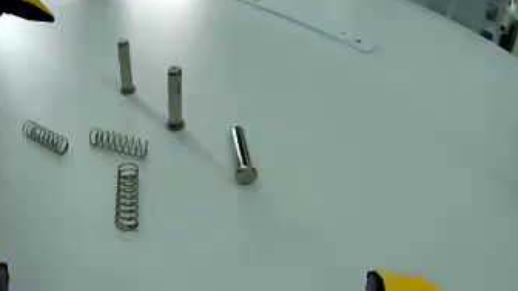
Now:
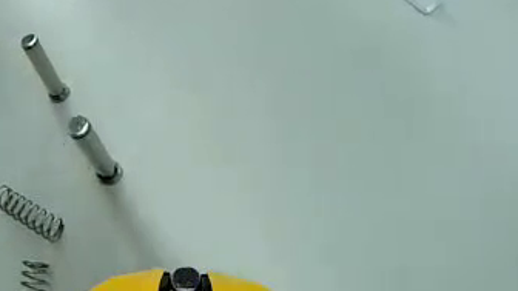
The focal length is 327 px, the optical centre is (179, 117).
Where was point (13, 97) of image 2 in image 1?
[88, 92]
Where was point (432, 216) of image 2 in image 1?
[392, 142]
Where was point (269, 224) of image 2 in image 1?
[286, 144]
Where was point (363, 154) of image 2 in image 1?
[334, 114]
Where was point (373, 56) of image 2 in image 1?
[331, 72]
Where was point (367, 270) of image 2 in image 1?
[358, 166]
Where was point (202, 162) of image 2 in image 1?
[236, 118]
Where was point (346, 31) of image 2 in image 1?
[311, 62]
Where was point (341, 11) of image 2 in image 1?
[306, 52]
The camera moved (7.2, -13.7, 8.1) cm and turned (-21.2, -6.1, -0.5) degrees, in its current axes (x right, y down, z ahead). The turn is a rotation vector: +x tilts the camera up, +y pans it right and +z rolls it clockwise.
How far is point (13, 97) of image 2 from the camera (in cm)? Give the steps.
In image 1: (88, 92)
Lens distortion: too large to triangulate
Depth ≈ 24.0 cm
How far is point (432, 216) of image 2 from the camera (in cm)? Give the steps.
In image 1: (392, 142)
Lens distortion: too large to triangulate
Depth ≈ 16.4 cm
